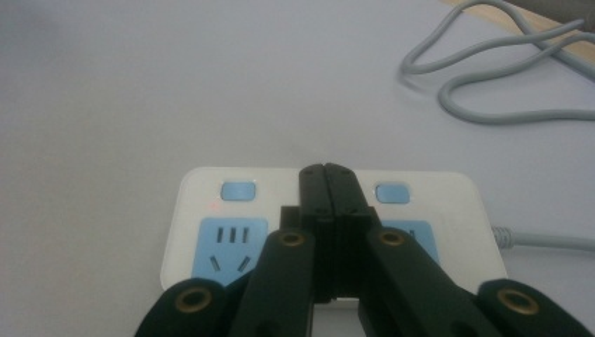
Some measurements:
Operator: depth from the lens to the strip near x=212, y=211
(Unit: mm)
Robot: 158 mm.
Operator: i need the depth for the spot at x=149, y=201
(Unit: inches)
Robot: 7.5 in.
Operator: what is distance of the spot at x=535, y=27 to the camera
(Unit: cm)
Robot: 31.0 cm.
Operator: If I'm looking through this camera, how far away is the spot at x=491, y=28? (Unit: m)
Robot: 0.306 m.
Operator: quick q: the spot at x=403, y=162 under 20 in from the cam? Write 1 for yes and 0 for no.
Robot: 1
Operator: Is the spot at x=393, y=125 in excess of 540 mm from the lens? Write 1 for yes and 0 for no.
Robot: 0
